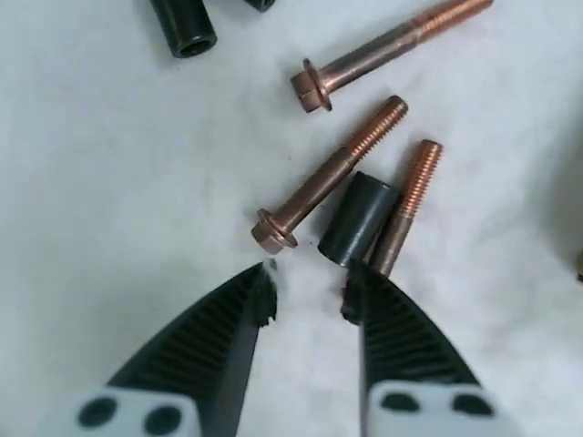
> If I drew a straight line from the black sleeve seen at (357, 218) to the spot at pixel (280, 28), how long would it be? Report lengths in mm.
approx. 79 mm
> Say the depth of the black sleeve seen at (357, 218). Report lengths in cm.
approx. 15.0 cm
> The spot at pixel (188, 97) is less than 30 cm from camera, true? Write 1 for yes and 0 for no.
1
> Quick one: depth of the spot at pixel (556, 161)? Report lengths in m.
approx. 0.153 m
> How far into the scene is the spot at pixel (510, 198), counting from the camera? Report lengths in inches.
approx. 6.2 in
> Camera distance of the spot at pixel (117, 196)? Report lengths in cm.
approx. 17.8 cm
